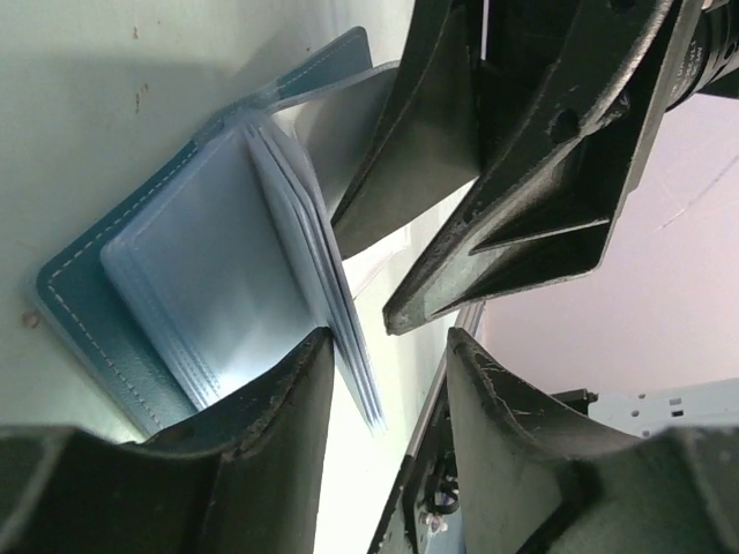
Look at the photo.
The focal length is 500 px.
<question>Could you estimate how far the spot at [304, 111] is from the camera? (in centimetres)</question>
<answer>Its depth is about 16.9 cm.</answer>
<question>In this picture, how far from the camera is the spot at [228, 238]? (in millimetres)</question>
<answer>Somewhere near 140 mm.</answer>
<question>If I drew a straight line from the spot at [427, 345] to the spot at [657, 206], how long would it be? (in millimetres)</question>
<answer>approx 382 mm</answer>
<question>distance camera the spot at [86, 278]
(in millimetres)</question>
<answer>Around 112 mm.</answer>
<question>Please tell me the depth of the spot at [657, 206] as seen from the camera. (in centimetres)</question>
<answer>It's roughly 59.8 cm from the lens.</answer>
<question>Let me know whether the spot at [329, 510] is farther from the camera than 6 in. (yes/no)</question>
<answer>yes</answer>
